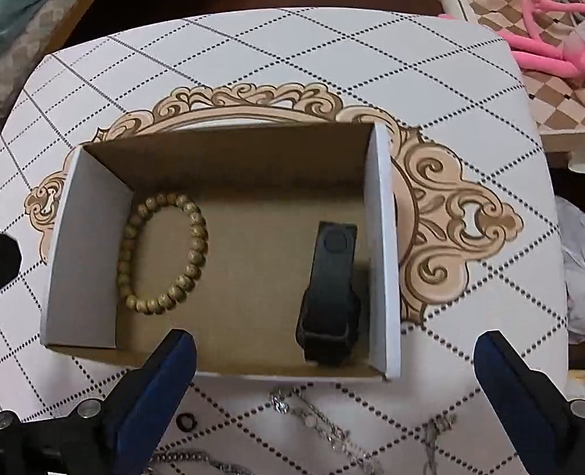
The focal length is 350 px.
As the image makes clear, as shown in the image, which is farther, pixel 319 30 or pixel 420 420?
pixel 319 30

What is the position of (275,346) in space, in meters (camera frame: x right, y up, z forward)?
(-0.011, -0.064, 0.202)

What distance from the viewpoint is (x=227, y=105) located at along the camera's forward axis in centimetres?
26.1

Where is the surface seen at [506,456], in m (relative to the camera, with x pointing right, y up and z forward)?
(0.129, -0.140, 0.160)

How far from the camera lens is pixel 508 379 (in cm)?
7.7

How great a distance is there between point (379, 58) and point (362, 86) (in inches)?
1.43

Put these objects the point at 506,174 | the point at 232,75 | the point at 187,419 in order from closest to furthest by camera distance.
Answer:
the point at 187,419, the point at 506,174, the point at 232,75

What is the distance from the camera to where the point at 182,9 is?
0.97m

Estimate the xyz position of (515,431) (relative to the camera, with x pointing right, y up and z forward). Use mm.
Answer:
(57, -52, 69)

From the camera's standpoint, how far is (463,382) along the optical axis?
181mm

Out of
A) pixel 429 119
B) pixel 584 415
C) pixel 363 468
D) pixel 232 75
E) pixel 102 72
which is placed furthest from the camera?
pixel 102 72

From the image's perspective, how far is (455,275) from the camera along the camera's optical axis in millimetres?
201

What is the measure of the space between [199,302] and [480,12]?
2.434 ft

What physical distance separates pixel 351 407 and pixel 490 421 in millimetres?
89

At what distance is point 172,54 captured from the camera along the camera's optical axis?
291mm

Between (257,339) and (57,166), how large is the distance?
0.796ft

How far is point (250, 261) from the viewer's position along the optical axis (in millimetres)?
219

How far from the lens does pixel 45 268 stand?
24.0 cm

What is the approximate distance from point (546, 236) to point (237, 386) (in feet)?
0.75

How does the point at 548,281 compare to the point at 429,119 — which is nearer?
the point at 548,281

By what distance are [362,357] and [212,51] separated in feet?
0.91

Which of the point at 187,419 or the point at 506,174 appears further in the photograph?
the point at 506,174

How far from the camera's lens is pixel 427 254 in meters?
0.21
